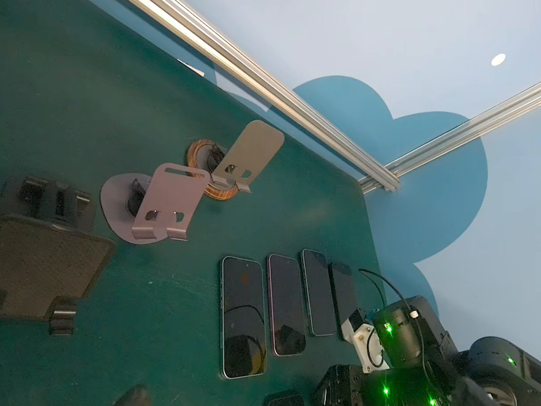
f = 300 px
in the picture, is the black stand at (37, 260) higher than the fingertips Yes.
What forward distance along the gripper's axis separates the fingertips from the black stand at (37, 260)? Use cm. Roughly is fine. About 11 centimetres.
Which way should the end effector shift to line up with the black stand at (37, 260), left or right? That's left.
